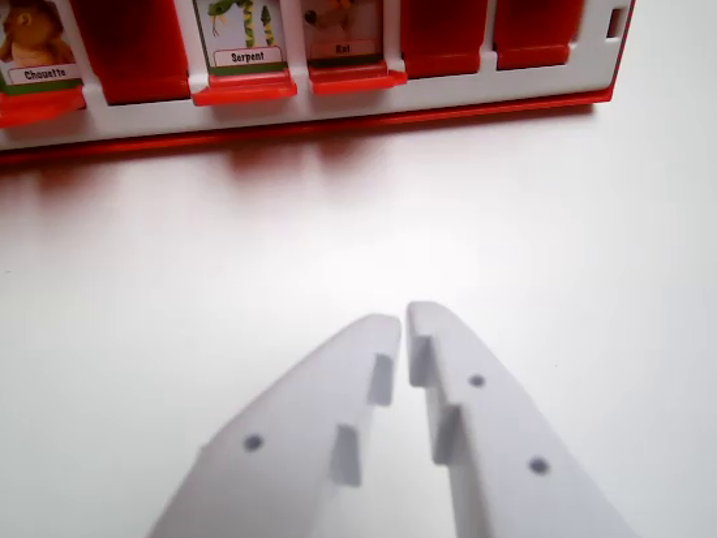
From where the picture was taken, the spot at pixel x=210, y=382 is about 143 mm away.
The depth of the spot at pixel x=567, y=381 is 151 mm.
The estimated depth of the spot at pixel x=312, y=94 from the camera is 150 mm.
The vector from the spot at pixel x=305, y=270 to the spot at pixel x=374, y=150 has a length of 52 mm.
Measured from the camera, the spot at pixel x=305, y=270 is 153 mm away.
